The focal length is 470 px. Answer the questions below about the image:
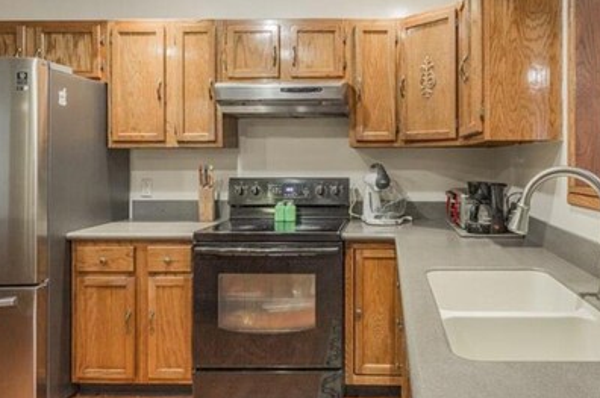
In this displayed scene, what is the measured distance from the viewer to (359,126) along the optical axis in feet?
9.11

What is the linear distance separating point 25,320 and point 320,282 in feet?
4.67

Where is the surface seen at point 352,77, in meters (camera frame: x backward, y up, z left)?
(-2.77, 0.74, -0.32)

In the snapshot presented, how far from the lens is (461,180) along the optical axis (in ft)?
9.81

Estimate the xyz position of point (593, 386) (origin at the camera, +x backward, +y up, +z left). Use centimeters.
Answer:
(-76, -32, -50)

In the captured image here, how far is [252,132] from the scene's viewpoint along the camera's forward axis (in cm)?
318

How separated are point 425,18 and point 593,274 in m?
1.67

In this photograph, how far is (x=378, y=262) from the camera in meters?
2.42

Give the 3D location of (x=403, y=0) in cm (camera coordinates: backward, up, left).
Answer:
(-292, 131, -69)

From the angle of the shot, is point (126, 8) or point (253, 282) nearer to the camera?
point (253, 282)

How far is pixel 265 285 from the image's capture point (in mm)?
2474

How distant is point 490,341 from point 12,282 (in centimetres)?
227

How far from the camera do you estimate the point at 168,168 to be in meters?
3.30

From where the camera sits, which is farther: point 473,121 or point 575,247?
point 473,121

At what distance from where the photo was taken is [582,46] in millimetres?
1594

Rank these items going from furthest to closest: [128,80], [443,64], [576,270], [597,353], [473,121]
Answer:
[128,80] → [443,64] → [473,121] → [576,270] → [597,353]

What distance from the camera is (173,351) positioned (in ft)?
8.85

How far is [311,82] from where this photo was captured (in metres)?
2.79

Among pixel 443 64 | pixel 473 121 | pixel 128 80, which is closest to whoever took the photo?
pixel 473 121

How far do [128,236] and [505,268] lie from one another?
1940 millimetres

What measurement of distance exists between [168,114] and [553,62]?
7.19 ft

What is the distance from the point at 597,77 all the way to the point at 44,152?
254cm
